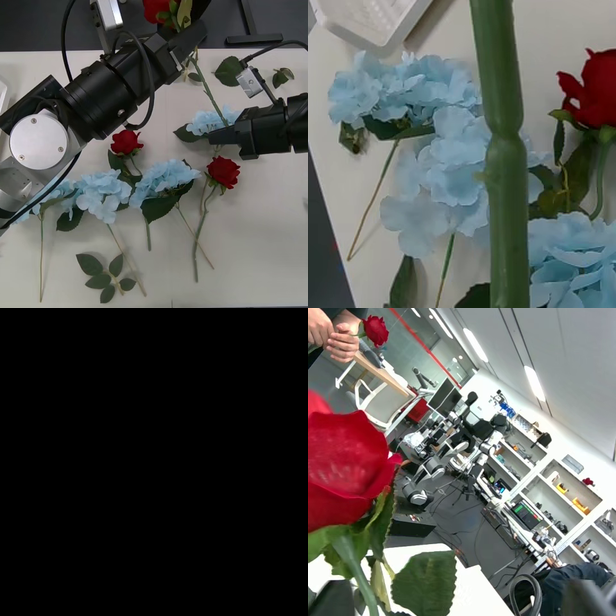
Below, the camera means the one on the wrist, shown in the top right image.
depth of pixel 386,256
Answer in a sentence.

The scene depth at pixel 386,256 is 547 millimeters.

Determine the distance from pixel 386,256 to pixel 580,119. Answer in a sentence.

From pixel 386,256 to pixel 580,119 it is 324 millimeters.

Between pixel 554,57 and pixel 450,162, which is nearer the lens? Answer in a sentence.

Between pixel 450,162 and pixel 554,57, the one closer to the camera is pixel 450,162.

